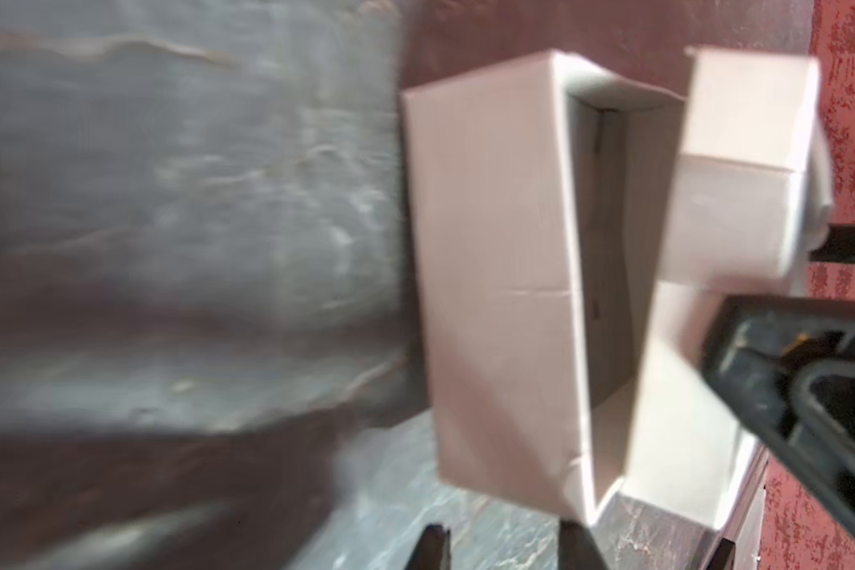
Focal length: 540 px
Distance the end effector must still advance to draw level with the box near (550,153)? 0.021 meters
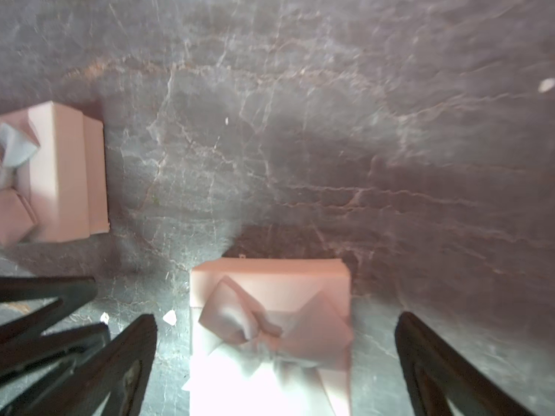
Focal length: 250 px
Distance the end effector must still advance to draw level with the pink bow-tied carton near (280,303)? 0.014 meters
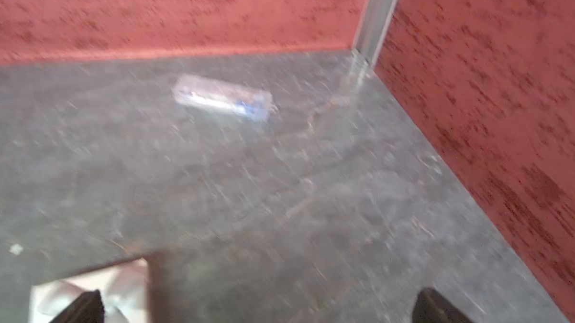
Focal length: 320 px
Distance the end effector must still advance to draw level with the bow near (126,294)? 0.081 meters
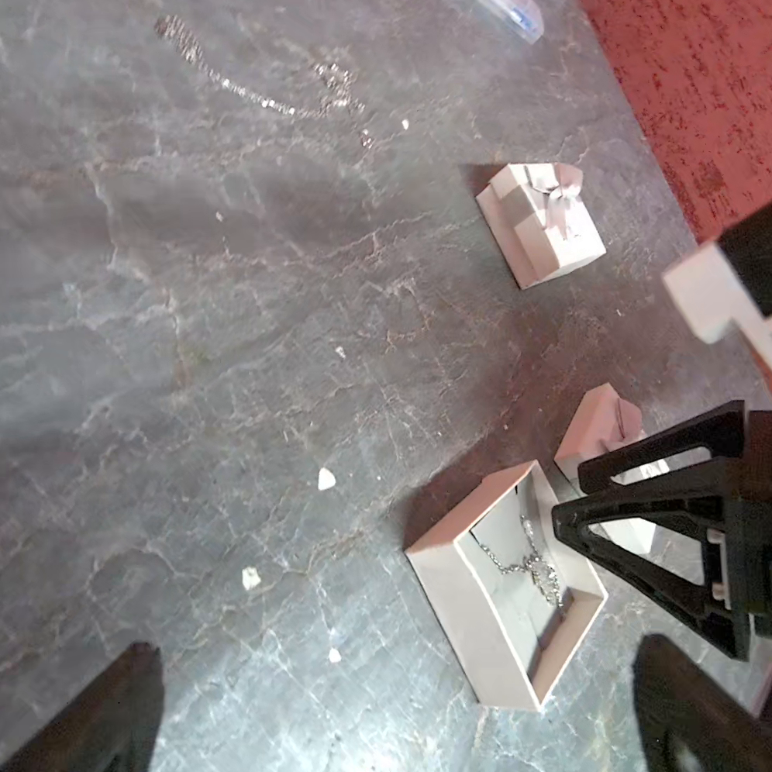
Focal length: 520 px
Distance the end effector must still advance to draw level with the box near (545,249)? 0.281 meters
